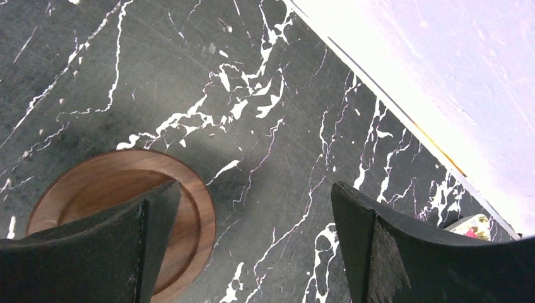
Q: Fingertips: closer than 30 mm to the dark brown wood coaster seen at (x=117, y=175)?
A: no
